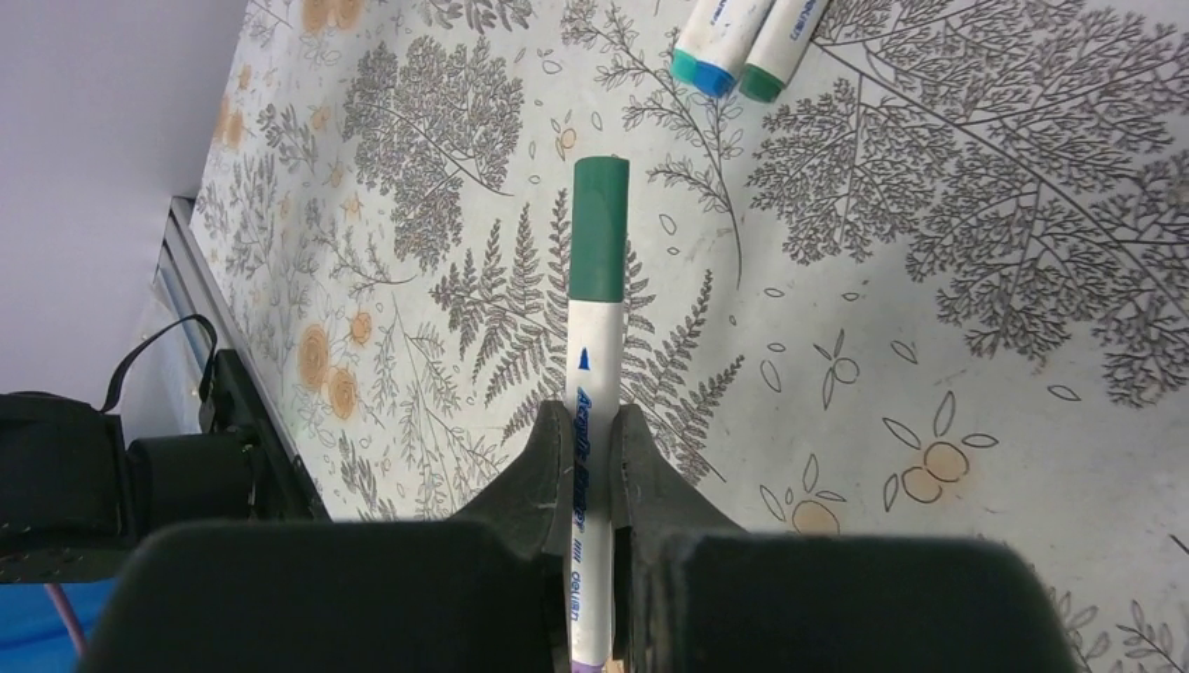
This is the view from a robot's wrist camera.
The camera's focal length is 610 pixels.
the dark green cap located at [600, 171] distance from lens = 12.5 cm
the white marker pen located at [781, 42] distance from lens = 16.4 cm
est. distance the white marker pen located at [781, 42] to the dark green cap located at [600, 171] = 7.8 cm
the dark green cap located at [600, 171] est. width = 1.1 cm
